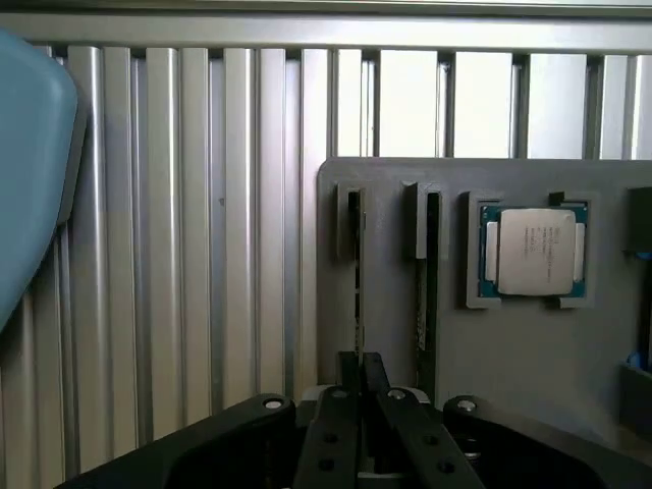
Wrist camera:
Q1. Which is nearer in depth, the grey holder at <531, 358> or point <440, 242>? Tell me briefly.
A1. Between the grey holder at <531, 358> and point <440, 242>, the lens is nearest to point <440, 242>.

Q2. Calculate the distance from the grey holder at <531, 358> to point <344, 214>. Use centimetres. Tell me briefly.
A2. A straight line from the grey holder at <531, 358> to point <344, 214> would be 12.5 centimetres long.

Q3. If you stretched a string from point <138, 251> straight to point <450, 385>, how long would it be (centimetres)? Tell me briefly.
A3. Point <138, 251> and point <450, 385> sit about 18.0 centimetres from each other.

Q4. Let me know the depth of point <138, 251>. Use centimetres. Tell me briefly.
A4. The camera sees point <138, 251> at a depth of 21.3 centimetres.

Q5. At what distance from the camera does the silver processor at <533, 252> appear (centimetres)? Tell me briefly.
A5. The estimated depth of the silver processor at <533, 252> from the camera is 19.2 centimetres.

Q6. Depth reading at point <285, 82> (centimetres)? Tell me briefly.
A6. Relative to the camera, point <285, 82> sits at a depth of 21.1 centimetres.

